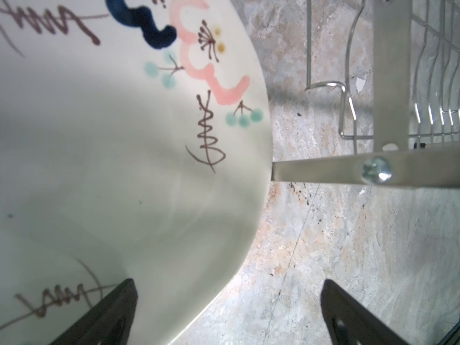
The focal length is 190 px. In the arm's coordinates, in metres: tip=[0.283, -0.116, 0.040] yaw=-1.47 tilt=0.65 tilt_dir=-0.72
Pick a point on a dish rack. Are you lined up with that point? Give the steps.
Dish rack: pixel (422, 155)
Going straight down, the gripper lands at: (199, 259)
Gap right in the picture ≈ 0.038 m
Gap up in the picture ≈ 0.058 m
Picture right, in the arm's axes = (cos(yaw), sin(yaw)) = (cos(-1.47), sin(-1.47)) = (0.101, -0.995)
Picture up, in the arm's axes = (-sin(yaw), cos(yaw)) = (0.995, 0.101)
Move = gap right × picture right + gap up × picture up = 0.038 × (0.101, -0.995) + 0.058 × (0.995, 0.101) = (0.062, -0.032) m
Goal = tip + move = (0.283, -0.116) + (0.062, -0.032) = (0.345, -0.148) m
Distance to move = √(0.062² + (-0.032)²) = 0.070 m
Lined up (within 0.02 m)? 0.070 ≥ 0.02, so no
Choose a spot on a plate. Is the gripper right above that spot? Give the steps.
Plate: pixel (113, 137)
Going straight down, the gripper lands at: (199, 259)
Gap right in the picture ≈ -0.046 m
Gap up in the picture ≈ 0.069 m
Picture right, in the arm's axes = (cos(yaw), sin(yaw)) = (cos(-1.47), sin(-1.47)) = (0.101, -0.995)
Picture up, in the arm's axes = (-sin(yaw), cos(yaw)) = (0.995, 0.101)
Move = gap right × picture right + gap up × picture up = -0.046 × (0.101, -0.995) + 0.069 × (0.995, 0.101) = (0.064, 0.053) m
Goal = tip + move = (0.283, -0.116) + (0.064, 0.053) = (0.347, -0.063) m
Distance to move = √(0.064² + 0.053²) = 0.083 m
Lined up (within 0.02 m)? 0.083 ≥ 0.02, so no
